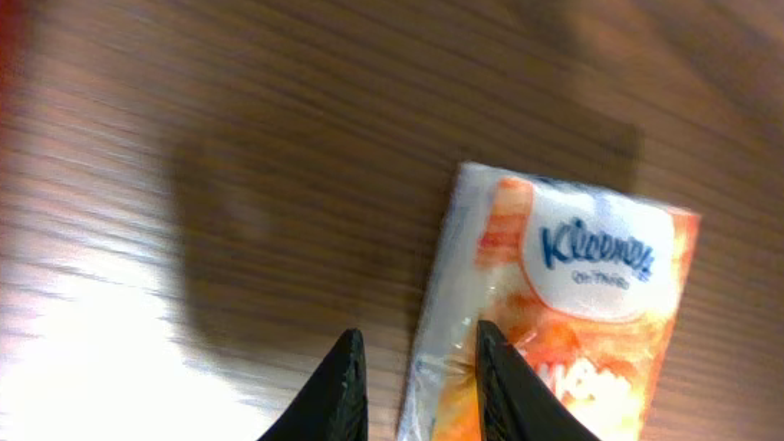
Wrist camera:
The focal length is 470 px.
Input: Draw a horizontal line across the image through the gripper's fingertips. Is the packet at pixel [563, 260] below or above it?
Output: above
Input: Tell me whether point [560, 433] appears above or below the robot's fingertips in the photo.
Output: below
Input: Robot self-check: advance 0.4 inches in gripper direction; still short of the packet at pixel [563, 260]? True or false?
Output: true
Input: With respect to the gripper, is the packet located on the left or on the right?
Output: right
